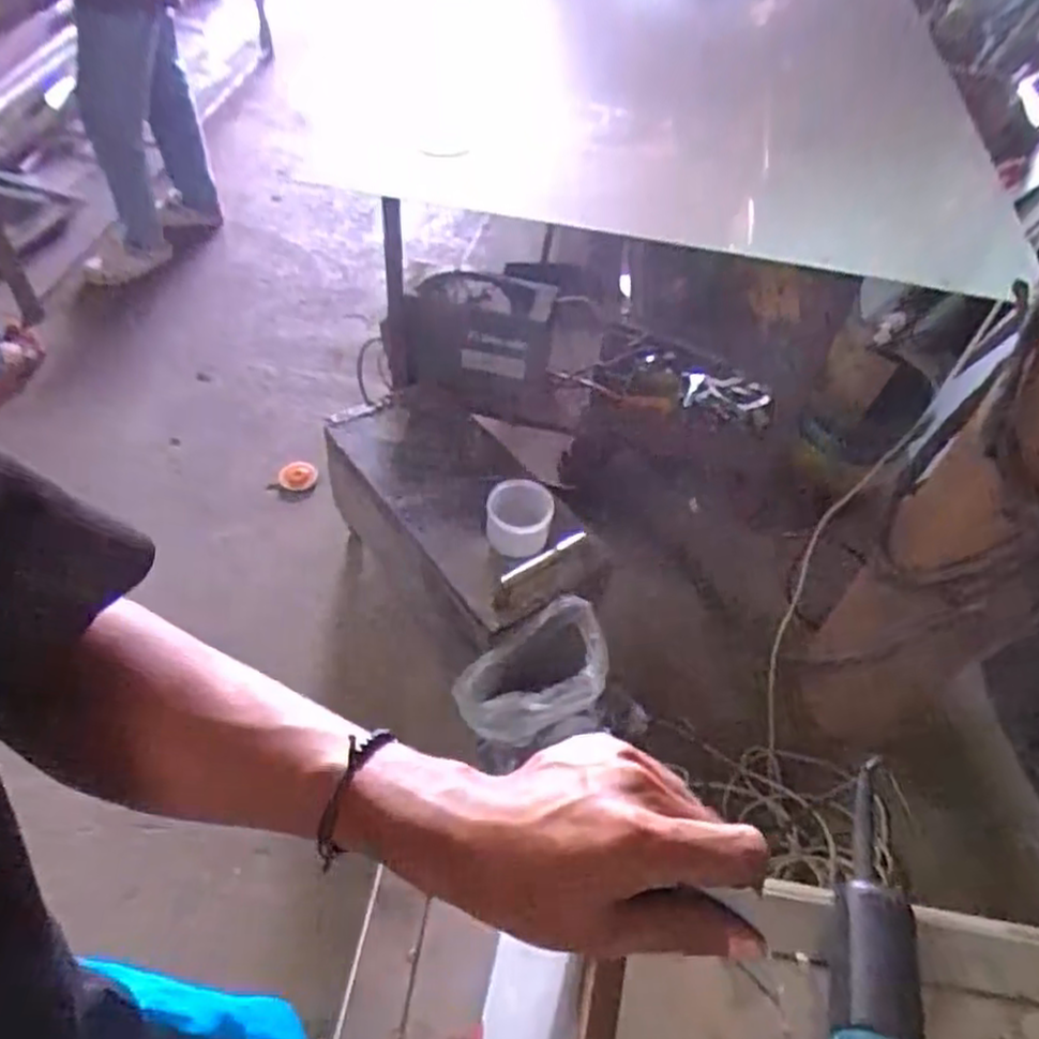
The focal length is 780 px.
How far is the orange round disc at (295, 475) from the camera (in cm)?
191.1
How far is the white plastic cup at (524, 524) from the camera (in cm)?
137.3
